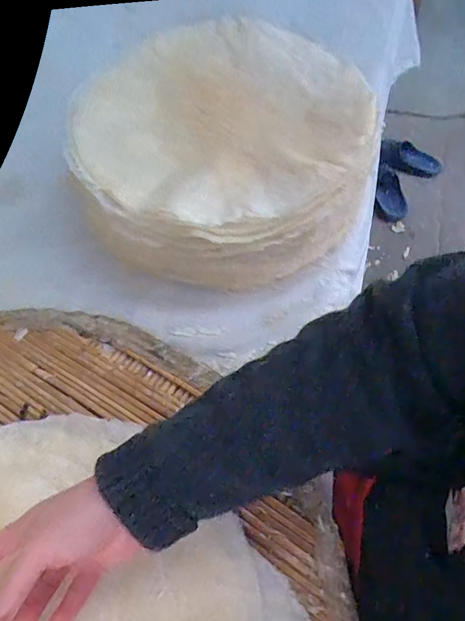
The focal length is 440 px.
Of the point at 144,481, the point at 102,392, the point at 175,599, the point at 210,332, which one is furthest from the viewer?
the point at 210,332

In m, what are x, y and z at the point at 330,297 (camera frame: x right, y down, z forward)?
(0.121, -0.016, 0.538)

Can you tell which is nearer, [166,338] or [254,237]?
[254,237]

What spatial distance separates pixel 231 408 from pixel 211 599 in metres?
0.166

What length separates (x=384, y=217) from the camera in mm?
1601

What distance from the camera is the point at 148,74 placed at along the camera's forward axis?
1.936ft

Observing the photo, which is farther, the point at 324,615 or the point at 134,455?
the point at 324,615

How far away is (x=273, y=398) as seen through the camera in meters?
0.296

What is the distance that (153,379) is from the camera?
0.473m

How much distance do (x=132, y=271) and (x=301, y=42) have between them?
15.44 inches

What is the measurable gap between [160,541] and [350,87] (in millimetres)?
570

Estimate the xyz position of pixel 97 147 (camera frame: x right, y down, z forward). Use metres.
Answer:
(-0.157, -0.189, 0.506)

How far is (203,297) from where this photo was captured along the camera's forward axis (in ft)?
1.743

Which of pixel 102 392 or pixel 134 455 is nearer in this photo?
pixel 134 455

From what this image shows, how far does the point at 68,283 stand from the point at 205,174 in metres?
0.221

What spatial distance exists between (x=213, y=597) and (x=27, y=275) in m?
0.433

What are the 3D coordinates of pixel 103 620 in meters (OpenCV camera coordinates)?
(-0.098, 0.236, 0.333)

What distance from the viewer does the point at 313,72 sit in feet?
1.945

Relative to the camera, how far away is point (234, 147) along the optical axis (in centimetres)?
53.7

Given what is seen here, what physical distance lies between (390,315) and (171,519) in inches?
7.64

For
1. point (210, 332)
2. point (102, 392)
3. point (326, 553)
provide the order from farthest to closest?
point (210, 332), point (102, 392), point (326, 553)

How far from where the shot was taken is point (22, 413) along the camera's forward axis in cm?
45.4

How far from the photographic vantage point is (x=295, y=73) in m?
0.602
